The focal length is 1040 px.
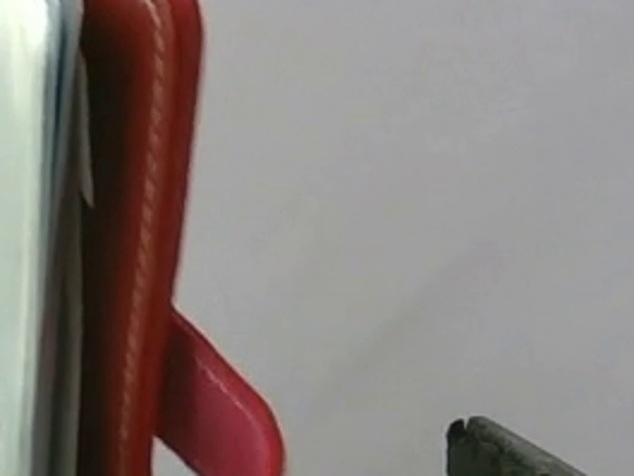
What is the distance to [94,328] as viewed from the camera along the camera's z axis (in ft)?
0.412

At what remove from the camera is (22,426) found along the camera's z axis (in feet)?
0.441

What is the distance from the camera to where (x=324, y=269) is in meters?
0.677

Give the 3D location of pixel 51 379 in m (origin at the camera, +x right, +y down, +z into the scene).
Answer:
(-0.036, 0.019, 0.134)

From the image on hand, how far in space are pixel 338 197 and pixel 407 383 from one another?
0.418 ft

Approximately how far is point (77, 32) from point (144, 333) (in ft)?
0.113

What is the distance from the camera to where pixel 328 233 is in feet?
2.226

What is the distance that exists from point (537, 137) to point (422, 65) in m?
0.085

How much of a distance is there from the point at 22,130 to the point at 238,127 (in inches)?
22.35

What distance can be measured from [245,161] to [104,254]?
56.6cm

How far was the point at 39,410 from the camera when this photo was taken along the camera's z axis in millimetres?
134

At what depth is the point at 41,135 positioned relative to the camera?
0.374 ft

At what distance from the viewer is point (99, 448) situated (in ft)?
0.436

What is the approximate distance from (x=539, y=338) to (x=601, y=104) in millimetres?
149

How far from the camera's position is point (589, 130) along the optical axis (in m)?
0.677

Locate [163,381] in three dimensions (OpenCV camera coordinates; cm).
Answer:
(-1.9, 1.8, 12.6)

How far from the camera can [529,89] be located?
68.0cm

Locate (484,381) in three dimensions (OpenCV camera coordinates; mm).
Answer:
(103, 92, 669)
